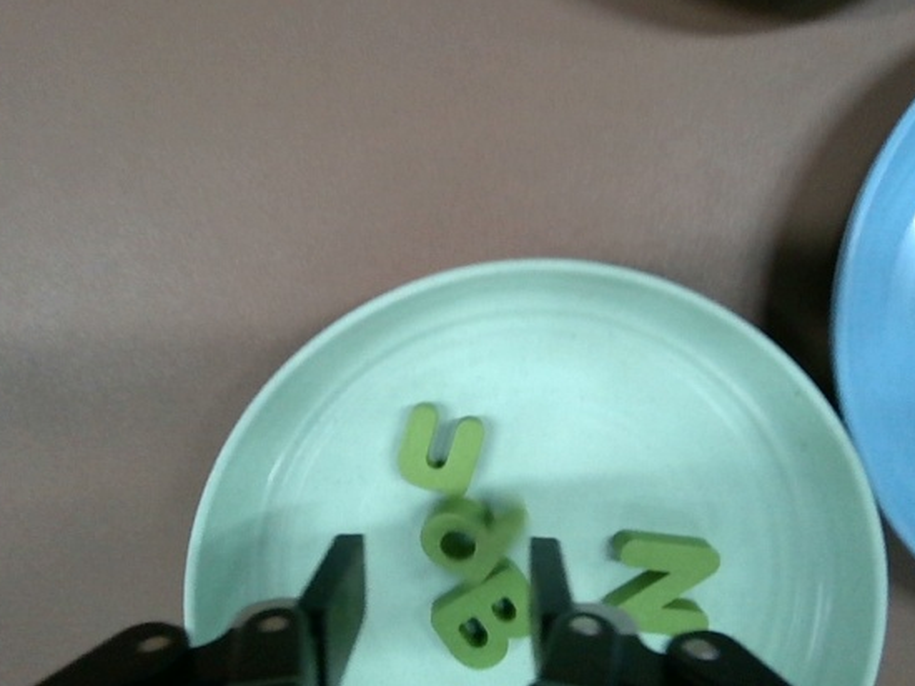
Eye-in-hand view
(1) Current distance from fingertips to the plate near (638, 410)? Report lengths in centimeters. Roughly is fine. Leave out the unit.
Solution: 7
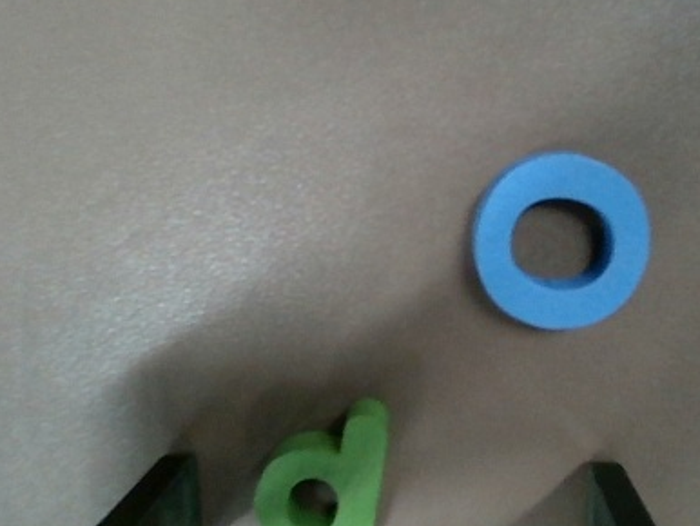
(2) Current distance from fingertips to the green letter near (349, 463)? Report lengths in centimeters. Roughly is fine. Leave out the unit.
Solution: 3
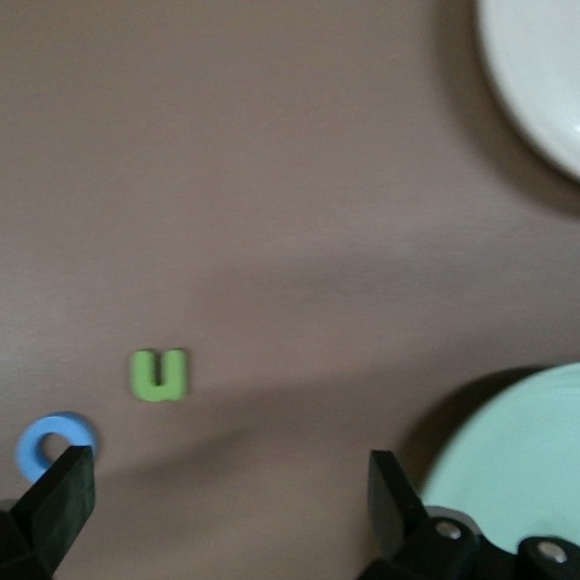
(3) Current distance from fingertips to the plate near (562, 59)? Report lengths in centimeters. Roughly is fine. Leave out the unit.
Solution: 27
